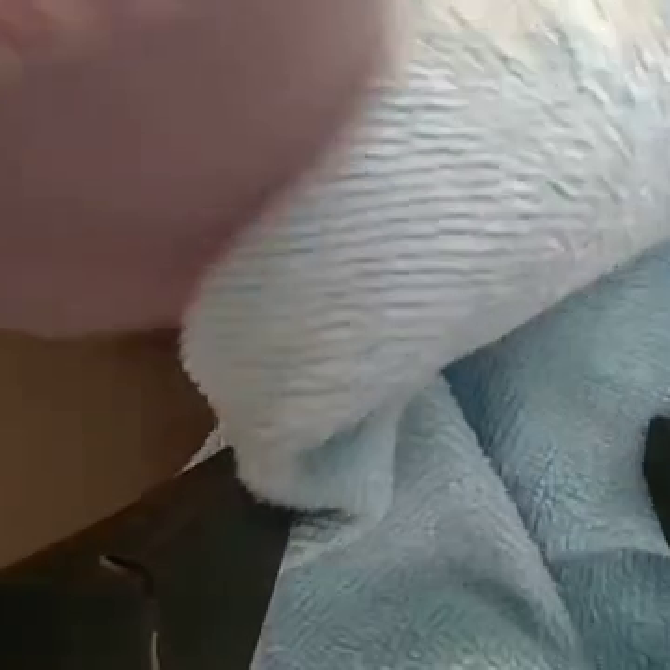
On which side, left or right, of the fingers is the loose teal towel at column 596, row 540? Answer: The answer is right.
